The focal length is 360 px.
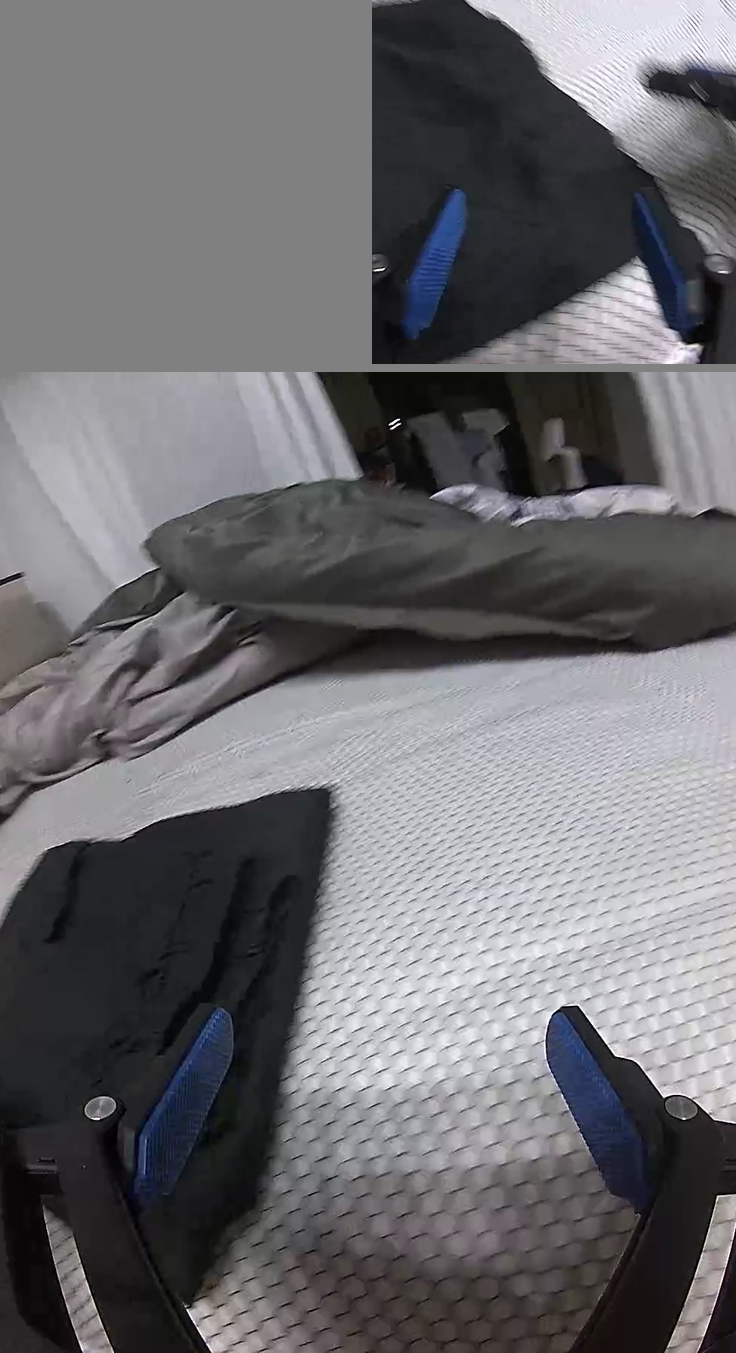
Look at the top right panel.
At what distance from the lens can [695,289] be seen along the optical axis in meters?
0.079

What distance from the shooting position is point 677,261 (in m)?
0.089

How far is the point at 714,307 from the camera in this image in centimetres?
7.3

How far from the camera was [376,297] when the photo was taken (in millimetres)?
68

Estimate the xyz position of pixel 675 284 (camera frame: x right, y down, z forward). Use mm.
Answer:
(29, 26, 82)

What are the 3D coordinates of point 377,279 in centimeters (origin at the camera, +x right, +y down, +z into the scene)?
(-4.0, 2.4, 7.3)

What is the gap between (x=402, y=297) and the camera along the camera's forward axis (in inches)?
2.78

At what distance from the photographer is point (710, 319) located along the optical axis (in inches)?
2.80

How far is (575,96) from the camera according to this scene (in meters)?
0.364

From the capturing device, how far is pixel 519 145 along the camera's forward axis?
31.2 centimetres

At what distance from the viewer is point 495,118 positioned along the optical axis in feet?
1.051

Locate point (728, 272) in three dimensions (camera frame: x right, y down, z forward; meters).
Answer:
(0.043, 0.024, 0.080)
